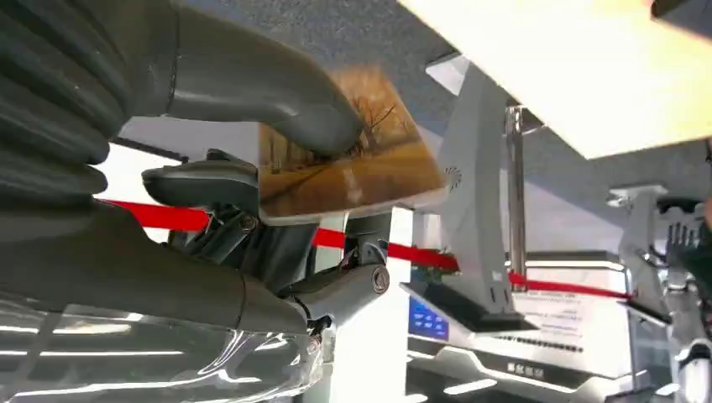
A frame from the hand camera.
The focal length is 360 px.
the spot at pixel (684, 303) camera depth:
144 cm
3D dist the spot at pixel (678, 357) to the spot at pixel (405, 91):
161 cm
the spot at pixel (405, 91) distance to camera:
183 cm
the spot at pixel (678, 357) distance from viewpoint:
143 cm
